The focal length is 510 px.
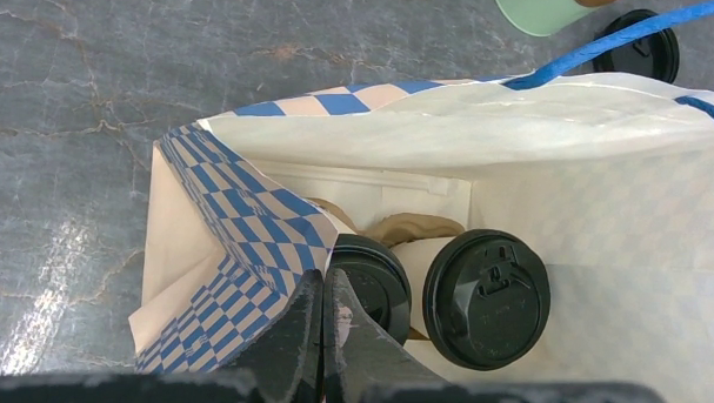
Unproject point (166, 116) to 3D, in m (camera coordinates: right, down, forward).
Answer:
(-0.142, -0.063, 0.373)

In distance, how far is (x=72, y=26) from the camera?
35.4cm

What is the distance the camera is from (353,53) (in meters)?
0.44

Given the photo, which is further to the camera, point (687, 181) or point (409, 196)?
point (409, 196)

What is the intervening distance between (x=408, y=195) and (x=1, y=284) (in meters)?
0.31

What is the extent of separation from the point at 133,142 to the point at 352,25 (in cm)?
20.9

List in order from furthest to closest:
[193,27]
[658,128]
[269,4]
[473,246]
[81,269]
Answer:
[269,4], [193,27], [81,269], [473,246], [658,128]

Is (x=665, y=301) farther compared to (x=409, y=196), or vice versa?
(x=409, y=196)

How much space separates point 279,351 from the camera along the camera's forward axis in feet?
0.28

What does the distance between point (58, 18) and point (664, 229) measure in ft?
1.32

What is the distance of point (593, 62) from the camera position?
0.56 meters

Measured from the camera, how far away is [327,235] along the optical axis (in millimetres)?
156

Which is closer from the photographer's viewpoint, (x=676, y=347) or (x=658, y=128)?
(x=658, y=128)

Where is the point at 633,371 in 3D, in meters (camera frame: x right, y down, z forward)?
(0.153, 0.095, 0.286)

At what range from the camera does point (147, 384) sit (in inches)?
1.29

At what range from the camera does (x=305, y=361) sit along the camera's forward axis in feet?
0.27

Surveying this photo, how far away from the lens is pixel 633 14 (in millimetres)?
545

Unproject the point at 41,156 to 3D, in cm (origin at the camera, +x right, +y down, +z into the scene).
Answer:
(-21.6, -3.1, 33.6)

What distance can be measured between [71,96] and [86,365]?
0.19 meters

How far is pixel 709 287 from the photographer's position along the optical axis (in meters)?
0.24

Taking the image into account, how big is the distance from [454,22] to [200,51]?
0.790 ft

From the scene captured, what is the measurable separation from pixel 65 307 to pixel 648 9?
2.037 feet

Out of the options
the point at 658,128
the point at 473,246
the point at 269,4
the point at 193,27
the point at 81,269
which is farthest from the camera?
the point at 269,4
